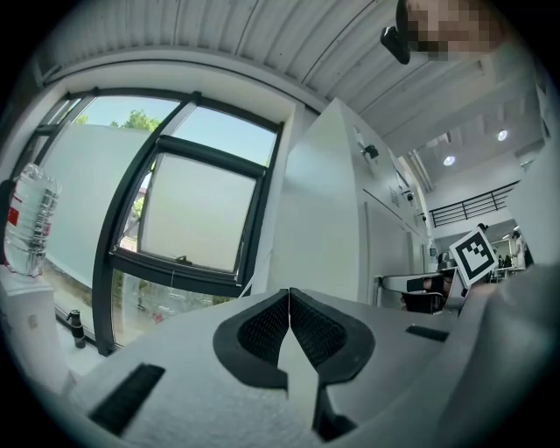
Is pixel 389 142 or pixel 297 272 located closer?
pixel 297 272

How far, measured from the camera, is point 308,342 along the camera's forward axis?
0.248 feet

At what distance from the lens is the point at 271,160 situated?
38.67 inches

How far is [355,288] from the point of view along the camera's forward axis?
187 millimetres

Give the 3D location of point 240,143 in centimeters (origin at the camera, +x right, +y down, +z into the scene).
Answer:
(-37.5, -69.8, 101.4)

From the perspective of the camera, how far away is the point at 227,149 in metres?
0.96

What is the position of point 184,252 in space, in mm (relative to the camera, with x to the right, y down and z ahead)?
(-657, 187, 746)

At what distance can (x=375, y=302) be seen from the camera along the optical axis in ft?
0.65

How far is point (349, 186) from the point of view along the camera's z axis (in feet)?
0.84

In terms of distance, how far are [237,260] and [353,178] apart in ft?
2.82

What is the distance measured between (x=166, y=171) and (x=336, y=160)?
1.10 meters

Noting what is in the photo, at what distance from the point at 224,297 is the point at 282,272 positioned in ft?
1.77

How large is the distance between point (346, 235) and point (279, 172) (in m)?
0.70

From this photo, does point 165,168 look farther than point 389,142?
No

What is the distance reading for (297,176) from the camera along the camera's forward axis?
20.76 inches

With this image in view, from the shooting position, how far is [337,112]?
351 millimetres

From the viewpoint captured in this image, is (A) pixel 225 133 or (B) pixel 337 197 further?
(A) pixel 225 133
